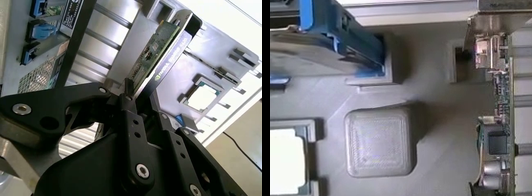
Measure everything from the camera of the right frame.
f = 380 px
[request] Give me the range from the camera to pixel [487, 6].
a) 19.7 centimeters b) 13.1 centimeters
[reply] b) 13.1 centimeters
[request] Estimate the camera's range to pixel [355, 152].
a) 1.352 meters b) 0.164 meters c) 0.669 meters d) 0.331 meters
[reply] b) 0.164 meters
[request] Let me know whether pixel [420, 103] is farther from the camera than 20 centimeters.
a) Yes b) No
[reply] a) Yes
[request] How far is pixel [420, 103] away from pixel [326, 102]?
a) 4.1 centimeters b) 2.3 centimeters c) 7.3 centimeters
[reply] c) 7.3 centimeters
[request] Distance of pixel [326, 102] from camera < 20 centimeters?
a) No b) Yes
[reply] a) No
